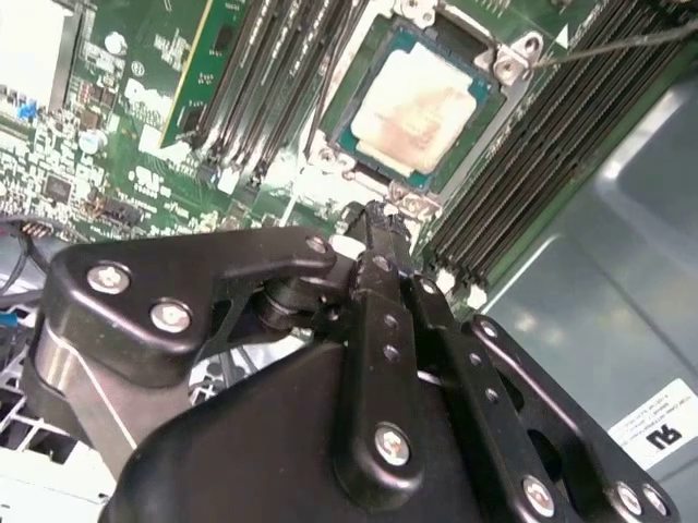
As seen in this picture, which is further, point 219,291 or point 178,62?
point 178,62

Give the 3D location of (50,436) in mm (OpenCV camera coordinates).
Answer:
(-145, 87, 210)

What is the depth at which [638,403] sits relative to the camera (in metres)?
0.14

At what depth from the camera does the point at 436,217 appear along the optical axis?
21.2 centimetres

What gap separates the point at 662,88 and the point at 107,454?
0.765ft

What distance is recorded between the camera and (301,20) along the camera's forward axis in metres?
0.17

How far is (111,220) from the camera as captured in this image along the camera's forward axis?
0.22 metres

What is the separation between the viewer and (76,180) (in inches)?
8.15

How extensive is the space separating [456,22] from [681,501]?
0.17 m

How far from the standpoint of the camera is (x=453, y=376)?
89mm

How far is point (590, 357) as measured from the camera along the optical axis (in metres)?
0.17

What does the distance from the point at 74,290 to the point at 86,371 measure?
12 millimetres

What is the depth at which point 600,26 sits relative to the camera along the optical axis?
170 mm

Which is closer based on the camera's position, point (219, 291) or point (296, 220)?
point (219, 291)

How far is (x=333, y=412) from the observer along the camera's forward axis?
0.231ft

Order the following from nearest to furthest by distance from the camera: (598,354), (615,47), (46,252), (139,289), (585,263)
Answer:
(139,289), (615,47), (598,354), (585,263), (46,252)

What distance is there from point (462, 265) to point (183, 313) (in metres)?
0.18

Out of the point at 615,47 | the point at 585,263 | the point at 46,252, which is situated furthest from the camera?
the point at 46,252

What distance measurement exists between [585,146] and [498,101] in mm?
47

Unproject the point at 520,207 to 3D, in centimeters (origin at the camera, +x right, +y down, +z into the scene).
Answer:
(8.4, -2.5, 21.0)

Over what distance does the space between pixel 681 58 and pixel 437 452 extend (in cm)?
19.7

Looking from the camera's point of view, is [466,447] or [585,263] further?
[585,263]

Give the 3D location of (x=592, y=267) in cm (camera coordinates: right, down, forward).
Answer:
(10.5, 0.3, 18.3)
